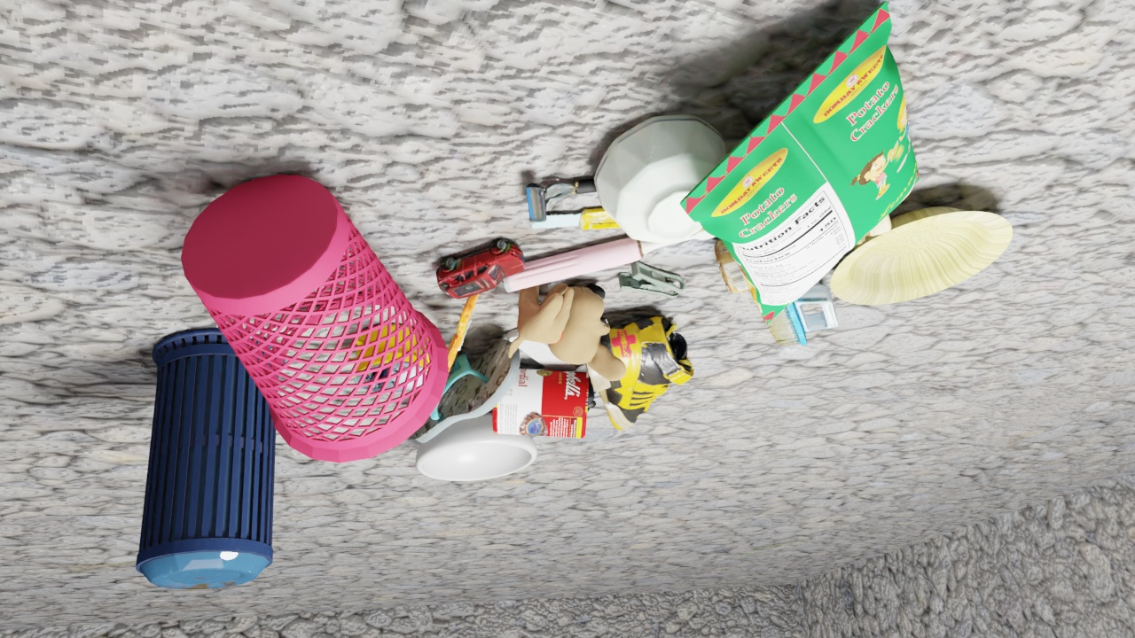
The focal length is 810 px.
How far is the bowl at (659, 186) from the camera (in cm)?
68.3
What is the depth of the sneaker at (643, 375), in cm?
102.4
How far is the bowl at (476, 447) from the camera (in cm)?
119.9
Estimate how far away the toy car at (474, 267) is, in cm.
80.6
